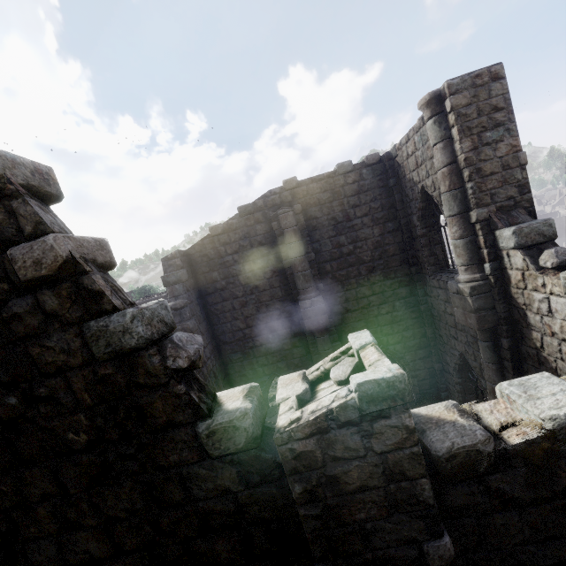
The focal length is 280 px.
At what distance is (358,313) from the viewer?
40.4 feet

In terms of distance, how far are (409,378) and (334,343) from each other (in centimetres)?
381

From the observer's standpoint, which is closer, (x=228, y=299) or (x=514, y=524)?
(x=514, y=524)

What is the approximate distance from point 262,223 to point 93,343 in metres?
9.64

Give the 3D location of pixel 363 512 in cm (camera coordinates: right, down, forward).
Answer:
(78, 222, 274)

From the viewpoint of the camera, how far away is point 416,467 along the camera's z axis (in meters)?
2.65

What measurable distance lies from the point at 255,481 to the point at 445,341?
10369 mm

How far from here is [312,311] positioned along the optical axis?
11.6 metres

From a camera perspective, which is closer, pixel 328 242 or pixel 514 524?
pixel 514 524

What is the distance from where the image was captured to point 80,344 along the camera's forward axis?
306 centimetres

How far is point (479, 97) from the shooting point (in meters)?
6.47

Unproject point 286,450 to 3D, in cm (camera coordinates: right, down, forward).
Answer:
(3, 159, 269)

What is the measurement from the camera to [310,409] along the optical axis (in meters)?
2.76

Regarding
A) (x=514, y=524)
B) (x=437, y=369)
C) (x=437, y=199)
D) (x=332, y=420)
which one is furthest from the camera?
(x=437, y=369)

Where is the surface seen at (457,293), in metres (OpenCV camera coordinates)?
(4.76, 0.28, 7.71)

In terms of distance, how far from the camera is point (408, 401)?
8.28 feet

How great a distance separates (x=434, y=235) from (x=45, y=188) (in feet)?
35.7

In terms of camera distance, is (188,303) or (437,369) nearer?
(188,303)

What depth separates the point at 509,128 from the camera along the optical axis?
21.4 ft

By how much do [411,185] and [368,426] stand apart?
32.1 ft

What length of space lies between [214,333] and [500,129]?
1181cm

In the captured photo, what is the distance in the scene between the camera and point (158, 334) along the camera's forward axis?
3.25 m

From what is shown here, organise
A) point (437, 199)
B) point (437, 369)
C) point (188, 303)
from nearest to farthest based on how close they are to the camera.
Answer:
point (437, 199)
point (188, 303)
point (437, 369)
